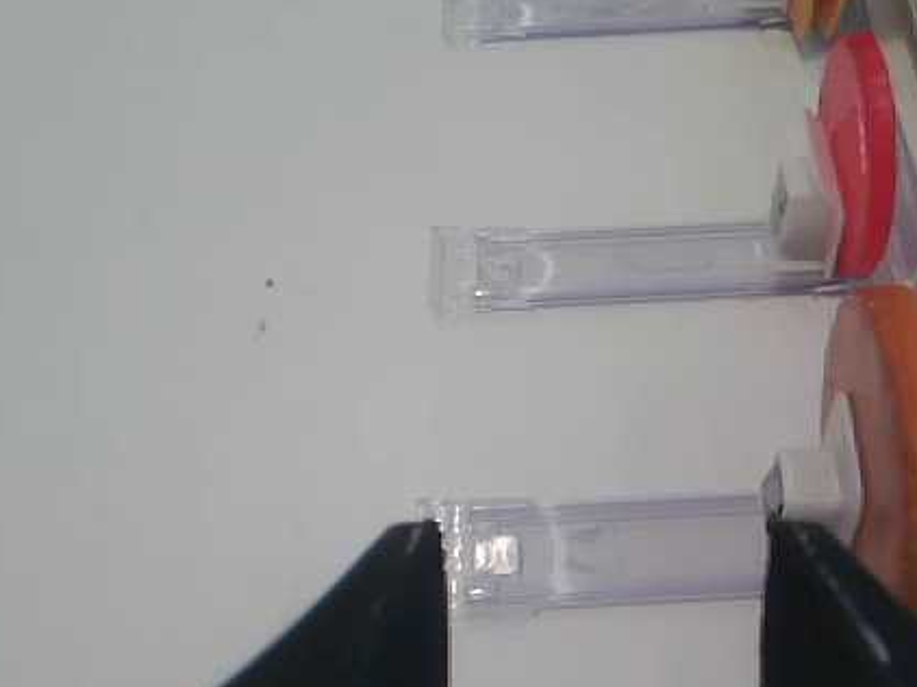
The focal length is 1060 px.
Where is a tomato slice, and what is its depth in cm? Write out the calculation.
Position in the image: (852, 105)
Edges: (857, 33), (857, 277)
Size in pixels = 277 - 33 = 244 px
Physical size ≈ 8.1 cm
Distance = focal length * physical size / size in pixels = 1060 * 8.1 / 244 = 35.2 cm
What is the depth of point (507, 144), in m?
0.44
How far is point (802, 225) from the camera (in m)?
0.37
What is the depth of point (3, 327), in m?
0.39
